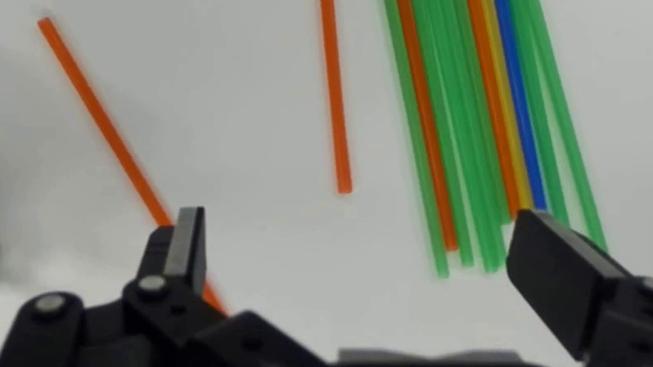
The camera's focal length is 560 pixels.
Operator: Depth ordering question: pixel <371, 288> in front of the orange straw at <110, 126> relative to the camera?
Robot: Nope.
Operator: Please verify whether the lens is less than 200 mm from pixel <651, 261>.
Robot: Nope.
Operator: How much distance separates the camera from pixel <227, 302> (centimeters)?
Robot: About 36.7 cm.
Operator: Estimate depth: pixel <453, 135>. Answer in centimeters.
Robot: About 36.5 cm.
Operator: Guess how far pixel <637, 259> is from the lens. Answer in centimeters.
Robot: About 40.9 cm.
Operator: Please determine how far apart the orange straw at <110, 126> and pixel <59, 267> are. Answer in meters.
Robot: About 0.099 m.
